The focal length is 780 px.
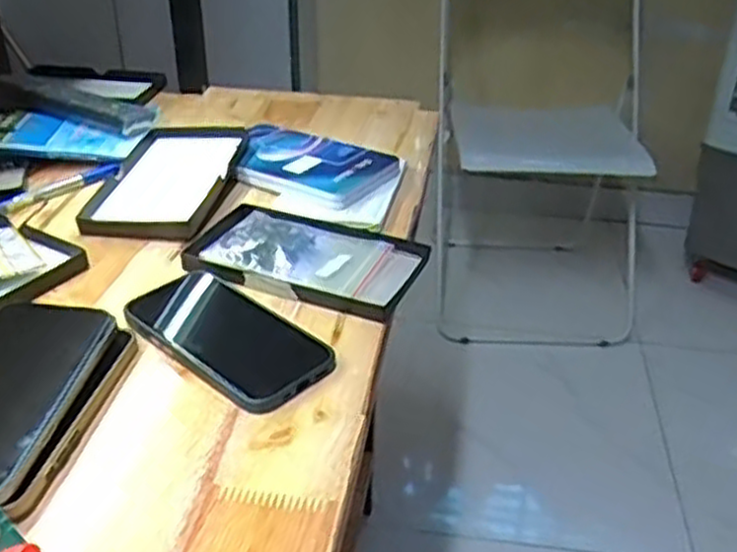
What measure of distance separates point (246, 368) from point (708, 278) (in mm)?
1761

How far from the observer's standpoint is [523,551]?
1.266 metres

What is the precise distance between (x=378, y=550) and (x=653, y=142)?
4.055ft

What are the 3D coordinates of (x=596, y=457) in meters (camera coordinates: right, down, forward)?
(0.515, 0.411, 1.762)

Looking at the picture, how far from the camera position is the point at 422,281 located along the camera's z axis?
1.838m

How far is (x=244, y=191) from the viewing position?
75.2cm

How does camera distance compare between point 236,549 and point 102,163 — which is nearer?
point 236,549

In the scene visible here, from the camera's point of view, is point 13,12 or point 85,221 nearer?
point 85,221

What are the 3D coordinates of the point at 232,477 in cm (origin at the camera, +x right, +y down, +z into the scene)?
(-7.5, 11.2, 43.2)

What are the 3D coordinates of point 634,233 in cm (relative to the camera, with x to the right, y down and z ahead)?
(72.9, -11.7, 213.4)

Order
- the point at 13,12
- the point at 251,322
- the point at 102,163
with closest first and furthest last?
the point at 251,322
the point at 102,163
the point at 13,12

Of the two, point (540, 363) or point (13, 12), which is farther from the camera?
point (13, 12)

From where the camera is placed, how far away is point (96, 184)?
72.7 centimetres

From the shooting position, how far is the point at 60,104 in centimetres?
86.7

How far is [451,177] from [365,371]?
1.903 meters

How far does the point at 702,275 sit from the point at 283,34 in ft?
4.310

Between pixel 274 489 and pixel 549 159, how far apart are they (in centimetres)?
145.9

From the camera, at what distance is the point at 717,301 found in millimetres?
1953

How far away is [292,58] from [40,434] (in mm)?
1932

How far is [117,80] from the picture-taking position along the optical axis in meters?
1.026

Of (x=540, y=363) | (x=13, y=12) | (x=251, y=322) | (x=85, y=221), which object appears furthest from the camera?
(x=13, y=12)

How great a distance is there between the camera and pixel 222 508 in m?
0.413

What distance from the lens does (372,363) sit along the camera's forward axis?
52.2 cm
